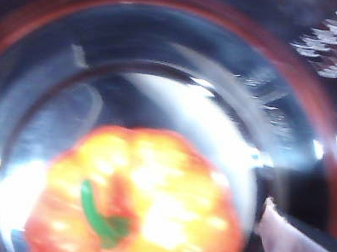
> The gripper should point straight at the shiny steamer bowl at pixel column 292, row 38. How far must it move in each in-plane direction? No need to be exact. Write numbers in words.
seven centimetres right, five centimetres up
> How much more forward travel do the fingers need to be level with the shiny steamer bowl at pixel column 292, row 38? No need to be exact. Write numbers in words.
four centimetres
